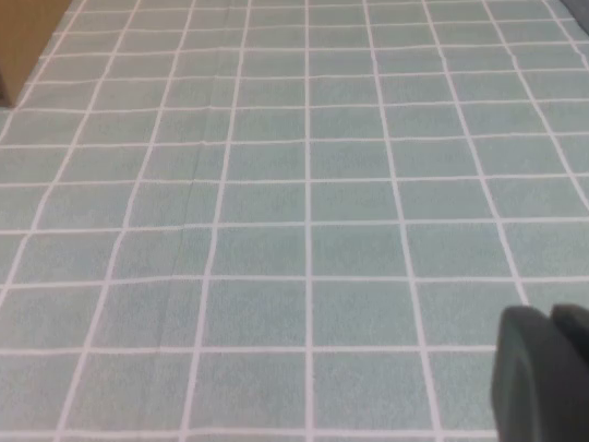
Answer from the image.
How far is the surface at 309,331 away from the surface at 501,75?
About 29.3 centimeters.
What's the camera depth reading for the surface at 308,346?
About 30.6 centimeters.
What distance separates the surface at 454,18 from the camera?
About 58.8 centimeters.
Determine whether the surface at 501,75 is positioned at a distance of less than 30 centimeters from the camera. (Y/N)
N.
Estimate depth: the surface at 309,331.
About 31.3 centimeters.
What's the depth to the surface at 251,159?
About 42.3 centimeters.
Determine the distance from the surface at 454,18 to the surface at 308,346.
About 39.2 centimeters.
